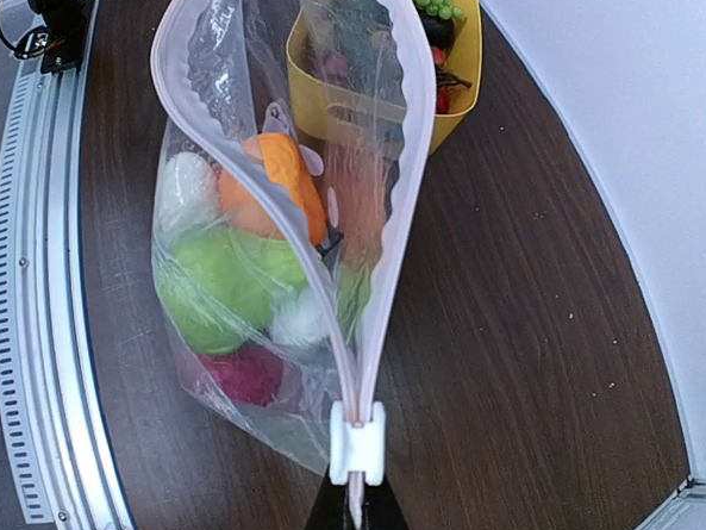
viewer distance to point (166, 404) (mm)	341
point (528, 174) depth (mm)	517
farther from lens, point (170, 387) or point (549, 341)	point (549, 341)
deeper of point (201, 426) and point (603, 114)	point (603, 114)
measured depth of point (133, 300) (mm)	366
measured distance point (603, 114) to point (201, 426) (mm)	681
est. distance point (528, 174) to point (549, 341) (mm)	230
